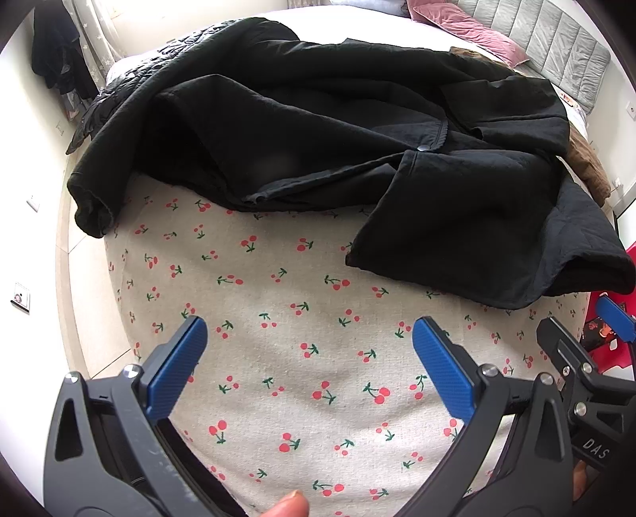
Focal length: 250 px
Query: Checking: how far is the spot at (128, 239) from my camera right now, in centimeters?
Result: 19.5 centimeters.
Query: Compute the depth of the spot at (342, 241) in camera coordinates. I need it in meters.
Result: 0.191 meters.
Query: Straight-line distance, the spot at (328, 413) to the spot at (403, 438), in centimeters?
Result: 5.7 centimeters.
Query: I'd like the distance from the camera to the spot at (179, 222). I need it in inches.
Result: 7.9 inches.
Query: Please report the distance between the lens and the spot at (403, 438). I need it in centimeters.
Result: 12.2 centimeters.
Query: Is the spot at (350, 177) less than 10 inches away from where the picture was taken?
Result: Yes.
